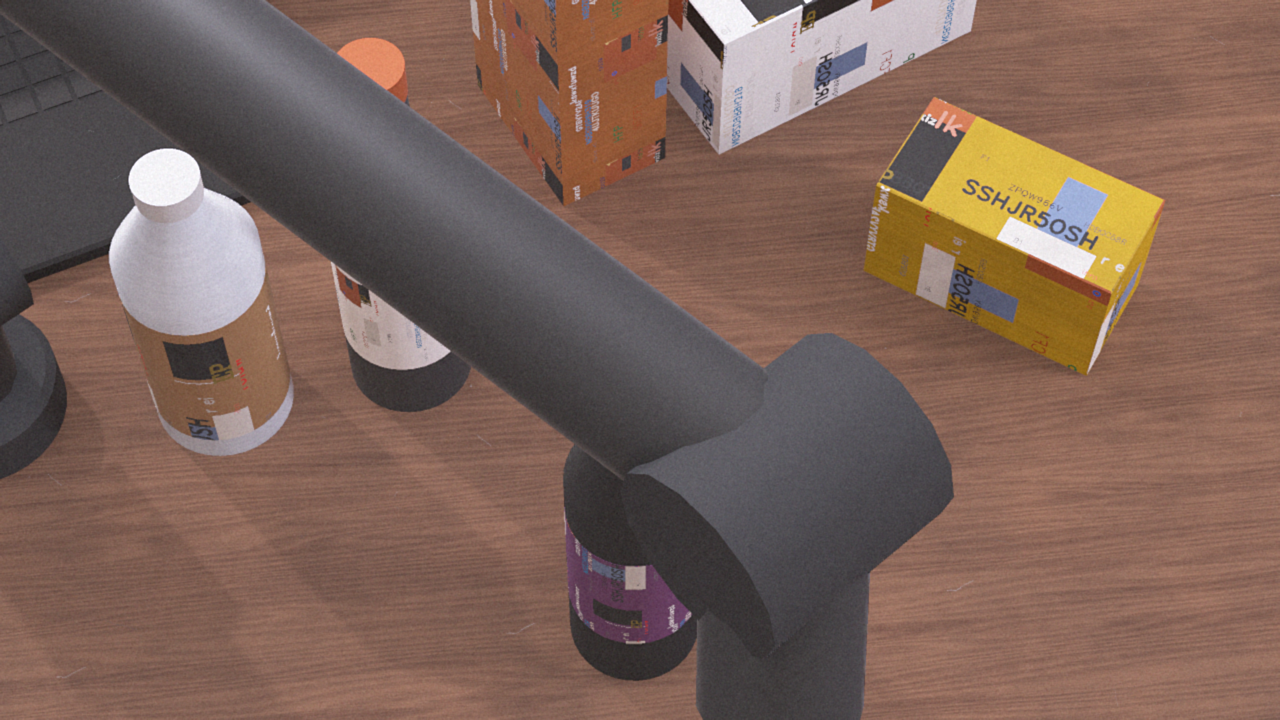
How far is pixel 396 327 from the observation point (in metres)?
1.11

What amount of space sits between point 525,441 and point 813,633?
0.50 meters

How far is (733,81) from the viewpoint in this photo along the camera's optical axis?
1.21 metres

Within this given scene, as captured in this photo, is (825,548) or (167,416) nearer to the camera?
(825,548)

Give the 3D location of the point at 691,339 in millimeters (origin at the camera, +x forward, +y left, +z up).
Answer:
(677, -15, 6)

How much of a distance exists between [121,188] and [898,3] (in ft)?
1.35

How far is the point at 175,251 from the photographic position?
3.418ft

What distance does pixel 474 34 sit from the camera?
1.25m

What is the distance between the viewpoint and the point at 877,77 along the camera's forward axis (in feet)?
4.23

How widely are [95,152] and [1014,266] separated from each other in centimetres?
47.5

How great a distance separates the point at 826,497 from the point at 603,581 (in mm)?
376

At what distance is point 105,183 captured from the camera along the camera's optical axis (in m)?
1.24

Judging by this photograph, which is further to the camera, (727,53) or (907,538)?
(727,53)

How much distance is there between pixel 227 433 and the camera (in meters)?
1.15

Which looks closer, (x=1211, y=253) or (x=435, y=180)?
(x=435, y=180)

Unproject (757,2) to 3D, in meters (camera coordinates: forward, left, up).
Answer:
(1.196, -0.058, 0.178)

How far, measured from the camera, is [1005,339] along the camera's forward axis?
1.20m
